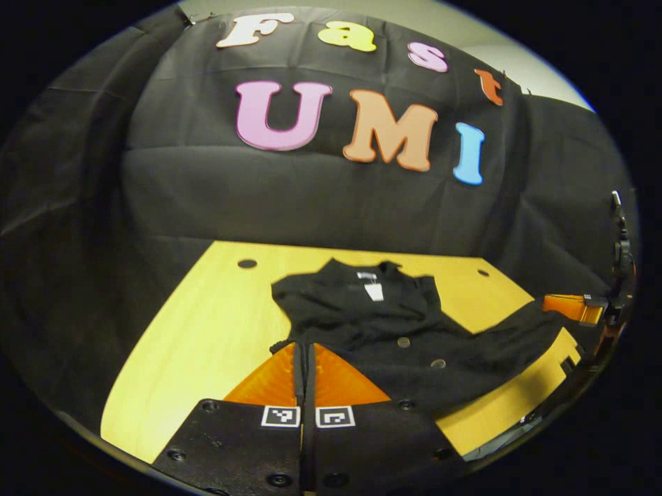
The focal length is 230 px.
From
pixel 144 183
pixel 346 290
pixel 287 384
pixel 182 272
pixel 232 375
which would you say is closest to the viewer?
pixel 287 384

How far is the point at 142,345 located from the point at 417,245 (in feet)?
2.976

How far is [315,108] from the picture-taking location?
56.7cm

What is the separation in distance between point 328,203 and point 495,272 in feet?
2.578

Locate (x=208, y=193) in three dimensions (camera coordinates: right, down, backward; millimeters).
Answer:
(-392, -204, -621)

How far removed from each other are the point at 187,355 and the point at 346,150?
0.718 metres

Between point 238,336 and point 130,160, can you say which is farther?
point 130,160

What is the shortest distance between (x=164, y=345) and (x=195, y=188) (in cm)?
56.7

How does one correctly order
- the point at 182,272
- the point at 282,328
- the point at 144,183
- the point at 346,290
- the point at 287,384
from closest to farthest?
1. the point at 287,384
2. the point at 282,328
3. the point at 346,290
4. the point at 144,183
5. the point at 182,272

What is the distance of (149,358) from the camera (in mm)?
212

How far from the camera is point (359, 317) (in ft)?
1.164

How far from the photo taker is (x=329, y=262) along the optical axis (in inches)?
22.31

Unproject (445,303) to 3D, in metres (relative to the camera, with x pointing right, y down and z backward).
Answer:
(0.302, 0.162, -0.508)

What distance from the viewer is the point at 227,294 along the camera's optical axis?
417 millimetres

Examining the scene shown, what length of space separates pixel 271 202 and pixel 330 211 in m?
0.196

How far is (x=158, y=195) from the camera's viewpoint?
1.905 ft

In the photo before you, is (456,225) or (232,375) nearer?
(232,375)

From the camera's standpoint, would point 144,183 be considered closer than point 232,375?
No

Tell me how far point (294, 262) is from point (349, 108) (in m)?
0.579

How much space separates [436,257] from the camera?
0.824 metres

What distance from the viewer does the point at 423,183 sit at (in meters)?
0.711

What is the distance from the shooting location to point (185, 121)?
1.651 feet

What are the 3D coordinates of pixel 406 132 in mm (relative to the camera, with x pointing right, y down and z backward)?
(264, -436, -624)
